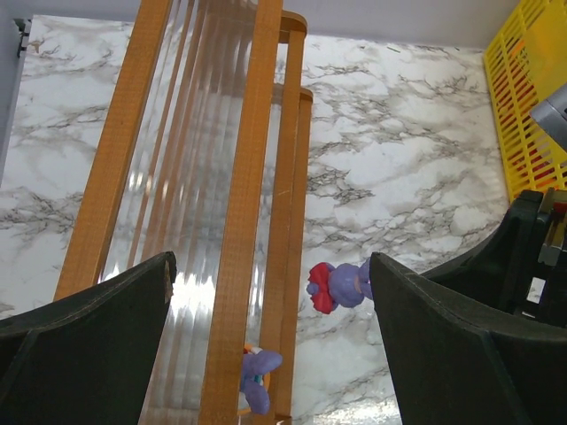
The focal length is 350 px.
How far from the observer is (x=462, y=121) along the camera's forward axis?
0.653m

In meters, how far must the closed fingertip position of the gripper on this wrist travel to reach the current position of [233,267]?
0.062

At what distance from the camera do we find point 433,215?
579 millimetres

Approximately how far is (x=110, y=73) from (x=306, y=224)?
0.401 meters

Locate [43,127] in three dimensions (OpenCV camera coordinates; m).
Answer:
(-0.362, -0.134, 0.513)

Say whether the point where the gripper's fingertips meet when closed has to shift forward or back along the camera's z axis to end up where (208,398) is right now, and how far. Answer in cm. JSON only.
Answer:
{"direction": "forward", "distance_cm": 3.2}

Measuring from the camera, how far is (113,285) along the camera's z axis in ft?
0.342

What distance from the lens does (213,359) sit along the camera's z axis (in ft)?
0.614

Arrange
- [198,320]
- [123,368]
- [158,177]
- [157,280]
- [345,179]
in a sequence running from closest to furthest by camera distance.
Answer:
[123,368] → [157,280] → [198,320] → [158,177] → [345,179]

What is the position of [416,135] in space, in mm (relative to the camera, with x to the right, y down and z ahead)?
(237, -148, 625)

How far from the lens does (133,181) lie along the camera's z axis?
22.3cm

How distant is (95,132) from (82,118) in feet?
0.104

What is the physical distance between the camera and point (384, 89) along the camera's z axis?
645 mm

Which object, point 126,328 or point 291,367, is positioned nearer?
point 126,328

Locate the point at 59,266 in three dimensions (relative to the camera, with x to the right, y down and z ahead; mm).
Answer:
(-301, 67, 458)

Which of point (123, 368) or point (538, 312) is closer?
point (123, 368)

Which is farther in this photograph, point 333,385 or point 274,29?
point 333,385

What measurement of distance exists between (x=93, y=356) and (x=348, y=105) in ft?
1.979

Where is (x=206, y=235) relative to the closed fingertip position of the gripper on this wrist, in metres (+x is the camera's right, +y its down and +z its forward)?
(-0.045, -0.006, 0.077)

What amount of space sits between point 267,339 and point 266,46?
0.252m

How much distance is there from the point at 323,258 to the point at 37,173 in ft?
1.416

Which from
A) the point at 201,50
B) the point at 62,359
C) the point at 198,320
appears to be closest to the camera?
the point at 62,359

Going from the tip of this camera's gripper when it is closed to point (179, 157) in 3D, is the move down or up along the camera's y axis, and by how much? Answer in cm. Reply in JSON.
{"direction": "up", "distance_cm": 6.0}

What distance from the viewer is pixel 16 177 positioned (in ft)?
1.588

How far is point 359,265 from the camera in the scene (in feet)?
1.737

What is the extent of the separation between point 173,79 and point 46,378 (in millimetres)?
227

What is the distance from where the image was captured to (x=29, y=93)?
20.72 inches
